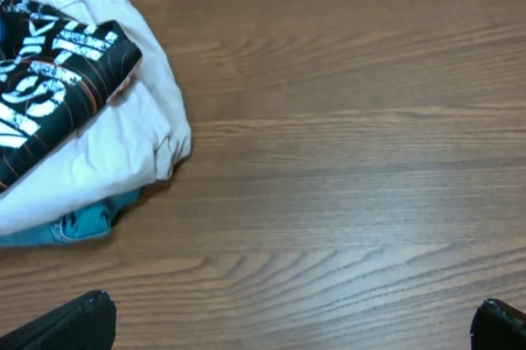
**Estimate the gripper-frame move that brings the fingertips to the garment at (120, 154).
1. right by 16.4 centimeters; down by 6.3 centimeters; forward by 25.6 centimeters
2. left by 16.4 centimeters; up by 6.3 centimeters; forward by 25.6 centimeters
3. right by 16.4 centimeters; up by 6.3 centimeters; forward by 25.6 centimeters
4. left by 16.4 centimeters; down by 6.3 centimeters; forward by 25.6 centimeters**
4. left by 16.4 centimeters; down by 6.3 centimeters; forward by 25.6 centimeters

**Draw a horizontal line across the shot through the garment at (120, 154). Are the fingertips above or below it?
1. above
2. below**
2. below

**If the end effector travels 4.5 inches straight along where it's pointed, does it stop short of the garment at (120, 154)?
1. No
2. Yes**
2. Yes

